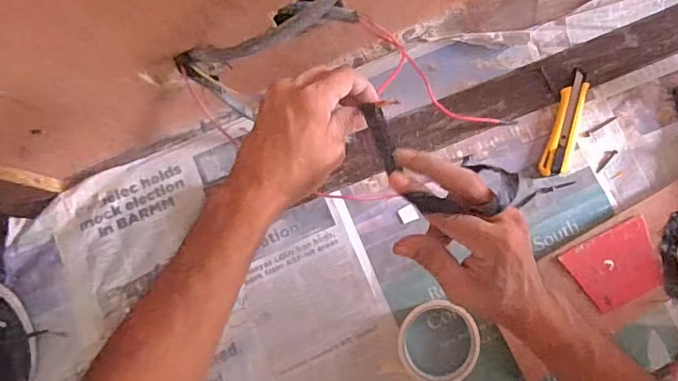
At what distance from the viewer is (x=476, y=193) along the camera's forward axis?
359 millimetres

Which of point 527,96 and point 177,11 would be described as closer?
point 177,11

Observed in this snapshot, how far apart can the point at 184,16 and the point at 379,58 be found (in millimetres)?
262

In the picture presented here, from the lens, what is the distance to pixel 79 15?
0.428 metres

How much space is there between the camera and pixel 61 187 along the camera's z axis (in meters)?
0.665

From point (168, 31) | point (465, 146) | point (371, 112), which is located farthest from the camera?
point (465, 146)

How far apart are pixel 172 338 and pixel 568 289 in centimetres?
41.3

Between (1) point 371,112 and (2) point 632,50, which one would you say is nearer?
(1) point 371,112

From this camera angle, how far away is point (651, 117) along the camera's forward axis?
574 mm

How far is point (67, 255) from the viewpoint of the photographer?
2.173 feet

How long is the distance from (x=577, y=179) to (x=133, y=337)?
1.619ft

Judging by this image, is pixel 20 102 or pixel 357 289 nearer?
pixel 20 102

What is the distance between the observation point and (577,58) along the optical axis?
0.600 metres

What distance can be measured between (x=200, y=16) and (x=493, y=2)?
37.1cm

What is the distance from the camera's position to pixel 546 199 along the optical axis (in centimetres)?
58.5

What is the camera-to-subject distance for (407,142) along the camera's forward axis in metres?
0.615

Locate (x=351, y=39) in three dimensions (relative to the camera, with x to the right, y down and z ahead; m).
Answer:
(0.020, -0.195, 0.642)

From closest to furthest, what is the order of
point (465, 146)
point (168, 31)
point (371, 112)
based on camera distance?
point (371, 112), point (168, 31), point (465, 146)

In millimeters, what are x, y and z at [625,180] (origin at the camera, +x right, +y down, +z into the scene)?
(354, -12, 571)

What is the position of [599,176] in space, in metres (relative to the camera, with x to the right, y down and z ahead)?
(0.325, -0.017, 0.580)

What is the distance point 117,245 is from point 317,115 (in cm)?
38.4

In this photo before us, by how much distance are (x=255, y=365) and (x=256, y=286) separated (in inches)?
3.44

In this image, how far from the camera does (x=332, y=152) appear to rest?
406mm
